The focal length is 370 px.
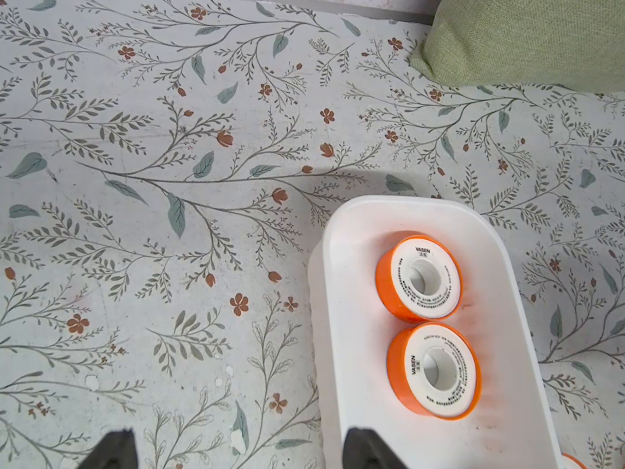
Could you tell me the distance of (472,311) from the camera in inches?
13.84

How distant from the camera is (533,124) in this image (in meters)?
0.494

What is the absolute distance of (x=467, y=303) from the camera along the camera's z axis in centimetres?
35.7

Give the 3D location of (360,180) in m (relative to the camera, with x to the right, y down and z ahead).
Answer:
(0.043, -0.050, 0.382)

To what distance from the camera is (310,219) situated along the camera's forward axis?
0.349 m

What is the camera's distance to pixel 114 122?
0.310 metres

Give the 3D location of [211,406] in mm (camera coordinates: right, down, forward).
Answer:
(-78, 122, 270)

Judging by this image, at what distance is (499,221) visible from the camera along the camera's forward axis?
42.7 centimetres

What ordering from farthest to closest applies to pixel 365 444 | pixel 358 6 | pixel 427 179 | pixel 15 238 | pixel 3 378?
pixel 358 6
pixel 427 179
pixel 15 238
pixel 3 378
pixel 365 444

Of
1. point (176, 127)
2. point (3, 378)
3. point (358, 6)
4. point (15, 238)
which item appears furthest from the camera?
point (358, 6)

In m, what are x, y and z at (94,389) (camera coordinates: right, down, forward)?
(-0.158, 0.105, 0.244)

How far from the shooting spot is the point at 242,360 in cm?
28.8

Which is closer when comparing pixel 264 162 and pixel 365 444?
pixel 365 444

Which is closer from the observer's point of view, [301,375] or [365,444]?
[365,444]

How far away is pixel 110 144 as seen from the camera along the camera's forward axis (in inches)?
11.91

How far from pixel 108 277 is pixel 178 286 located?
54 millimetres

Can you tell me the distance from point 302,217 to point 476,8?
27.2cm

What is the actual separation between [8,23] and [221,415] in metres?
0.377

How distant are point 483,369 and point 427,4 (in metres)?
0.432

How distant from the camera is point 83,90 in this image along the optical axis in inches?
12.14

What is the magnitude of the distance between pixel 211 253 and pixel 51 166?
0.149 meters

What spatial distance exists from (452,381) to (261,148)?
0.249 m

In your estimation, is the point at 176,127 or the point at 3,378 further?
the point at 176,127
